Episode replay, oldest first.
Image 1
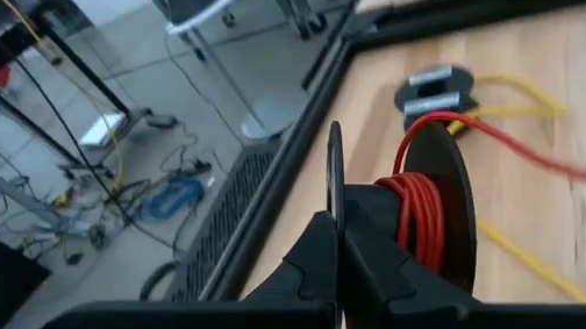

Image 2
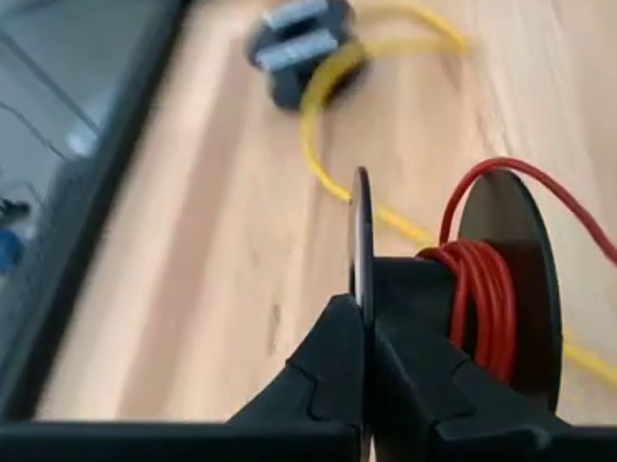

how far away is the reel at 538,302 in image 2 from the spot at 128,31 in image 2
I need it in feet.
7.8
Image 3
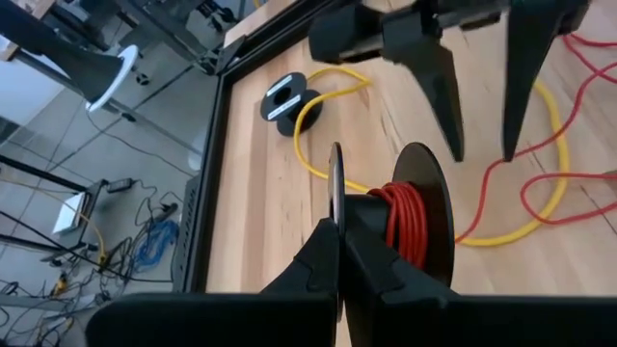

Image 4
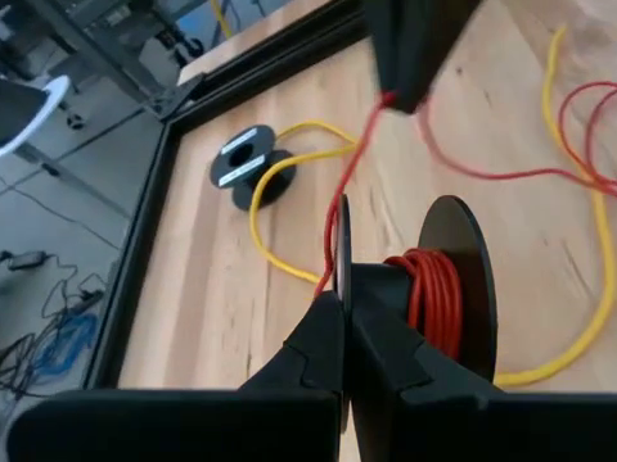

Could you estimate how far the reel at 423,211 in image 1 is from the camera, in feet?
0.4
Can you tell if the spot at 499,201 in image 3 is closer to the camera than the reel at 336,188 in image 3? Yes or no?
no
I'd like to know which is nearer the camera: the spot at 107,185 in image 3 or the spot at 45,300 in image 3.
spot at 45,300 in image 3
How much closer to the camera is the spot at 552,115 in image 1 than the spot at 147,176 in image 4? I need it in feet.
0.5
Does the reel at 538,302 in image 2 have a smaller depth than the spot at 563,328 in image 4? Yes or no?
yes
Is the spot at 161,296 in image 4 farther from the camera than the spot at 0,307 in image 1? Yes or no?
no
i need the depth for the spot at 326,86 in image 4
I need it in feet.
1.3
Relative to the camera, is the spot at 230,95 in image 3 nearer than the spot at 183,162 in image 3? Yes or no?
yes
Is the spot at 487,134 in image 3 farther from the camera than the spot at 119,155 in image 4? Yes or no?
no
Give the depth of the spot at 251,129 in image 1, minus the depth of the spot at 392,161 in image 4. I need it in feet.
5.4
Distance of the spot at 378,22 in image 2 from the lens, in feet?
1.1
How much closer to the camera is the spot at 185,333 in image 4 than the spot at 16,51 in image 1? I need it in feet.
5.9
